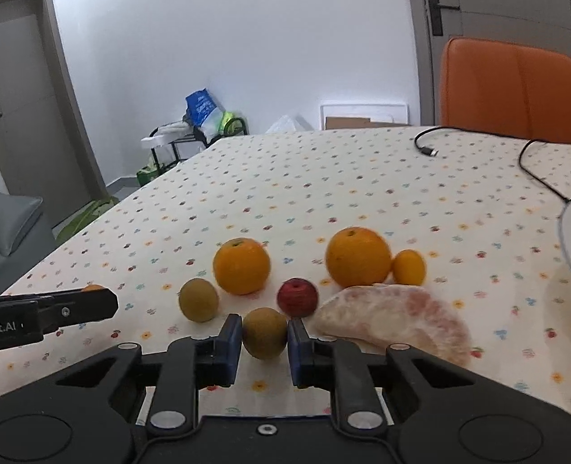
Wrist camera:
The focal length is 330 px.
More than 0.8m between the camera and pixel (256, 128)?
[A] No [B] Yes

[B] Yes

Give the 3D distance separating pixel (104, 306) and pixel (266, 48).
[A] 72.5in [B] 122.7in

[A] 72.5in

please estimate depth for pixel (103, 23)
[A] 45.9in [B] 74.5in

[B] 74.5in

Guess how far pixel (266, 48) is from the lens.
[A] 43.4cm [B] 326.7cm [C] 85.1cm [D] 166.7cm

[D] 166.7cm

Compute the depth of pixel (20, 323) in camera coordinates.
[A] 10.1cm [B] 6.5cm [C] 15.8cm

[A] 10.1cm

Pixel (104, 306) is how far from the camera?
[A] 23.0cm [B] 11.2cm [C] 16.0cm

[C] 16.0cm

